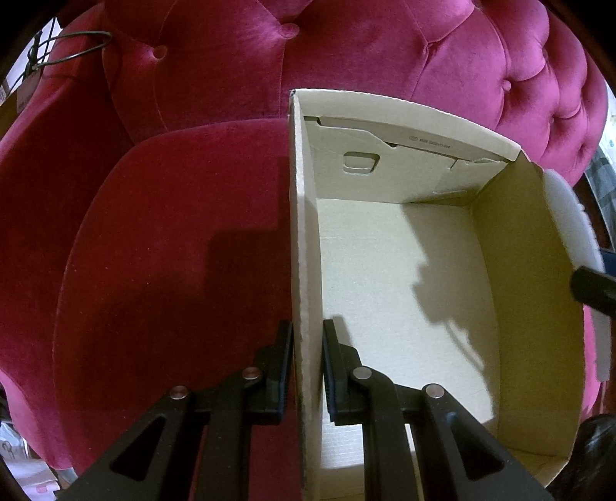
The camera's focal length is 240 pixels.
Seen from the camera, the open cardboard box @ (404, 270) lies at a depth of 20.2 cm.
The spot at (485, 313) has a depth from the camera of 18.9 cm.
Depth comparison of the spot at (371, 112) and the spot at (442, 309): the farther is the spot at (442, 309).
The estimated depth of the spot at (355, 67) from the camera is 22.1 cm.
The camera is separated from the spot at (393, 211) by 22.4 cm.
